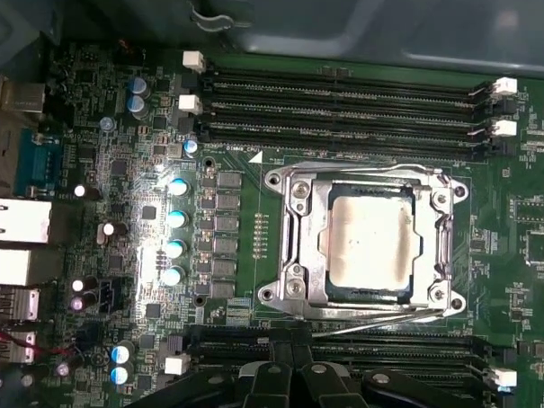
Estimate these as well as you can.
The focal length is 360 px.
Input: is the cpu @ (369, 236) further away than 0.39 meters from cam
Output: no
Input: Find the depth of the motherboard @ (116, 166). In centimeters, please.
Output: 17.3 centimeters
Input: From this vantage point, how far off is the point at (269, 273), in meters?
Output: 0.174 meters
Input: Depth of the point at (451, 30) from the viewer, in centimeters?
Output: 15.6 centimeters
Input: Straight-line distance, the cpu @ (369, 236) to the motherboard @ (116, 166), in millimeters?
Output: 127 millimeters
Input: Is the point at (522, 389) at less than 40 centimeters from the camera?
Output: yes
